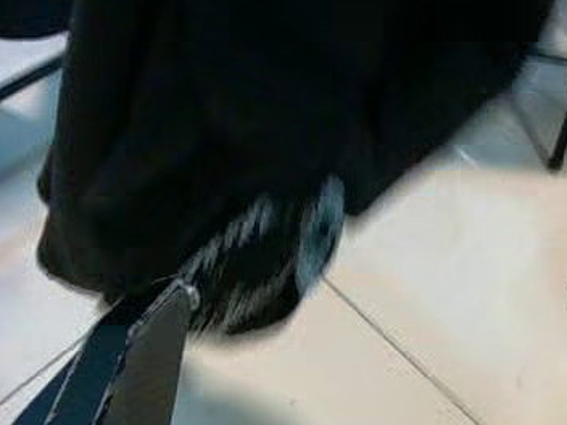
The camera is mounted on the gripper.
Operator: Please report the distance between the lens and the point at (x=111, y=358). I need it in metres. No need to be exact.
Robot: 0.08
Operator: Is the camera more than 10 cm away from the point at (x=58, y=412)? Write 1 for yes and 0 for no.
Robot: 0
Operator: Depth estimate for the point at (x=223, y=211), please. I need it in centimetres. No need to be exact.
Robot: 20
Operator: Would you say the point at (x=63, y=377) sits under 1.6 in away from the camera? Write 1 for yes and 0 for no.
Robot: 0
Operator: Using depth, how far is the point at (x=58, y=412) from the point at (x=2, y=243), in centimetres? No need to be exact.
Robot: 86
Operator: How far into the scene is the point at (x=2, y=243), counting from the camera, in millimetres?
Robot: 865
